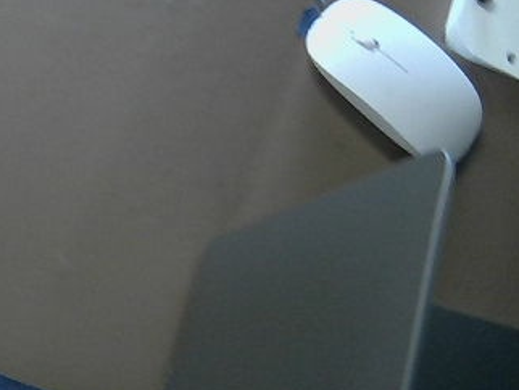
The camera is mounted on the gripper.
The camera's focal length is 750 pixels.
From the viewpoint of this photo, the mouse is 408 mm away.
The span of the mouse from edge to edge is 59 mm.
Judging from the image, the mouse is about 112 mm long.
